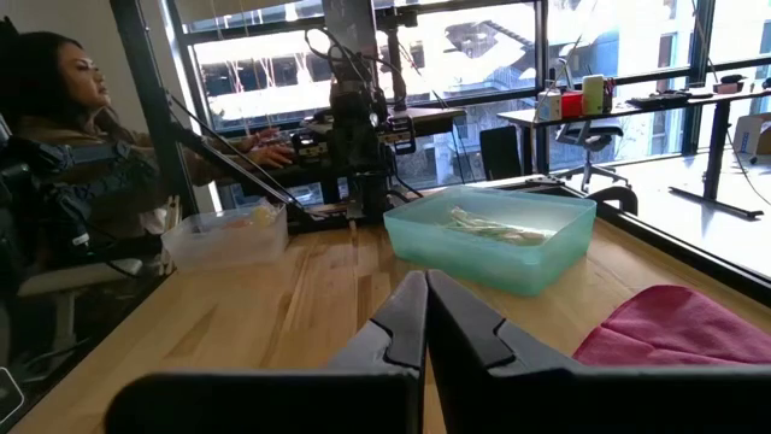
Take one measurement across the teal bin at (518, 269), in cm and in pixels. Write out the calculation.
Actual size ≈ 27.6 cm
Edges: (387, 229), (585, 250)
Size in the image = √((585 - 387)² + (250 - 229)²) = 199 px
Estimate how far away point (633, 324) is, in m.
0.377
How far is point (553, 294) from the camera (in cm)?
45.1
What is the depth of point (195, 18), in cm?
329.4
